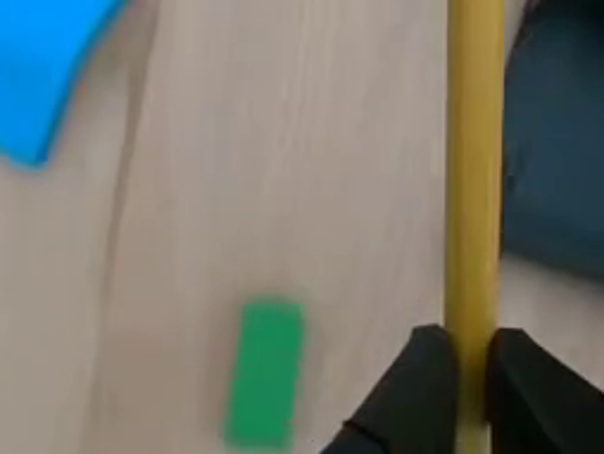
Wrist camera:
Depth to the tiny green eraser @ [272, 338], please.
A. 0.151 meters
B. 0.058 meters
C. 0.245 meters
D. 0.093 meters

C.

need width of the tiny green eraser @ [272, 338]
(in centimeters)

2.0 centimeters

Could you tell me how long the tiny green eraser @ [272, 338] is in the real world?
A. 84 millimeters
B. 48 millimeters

B.

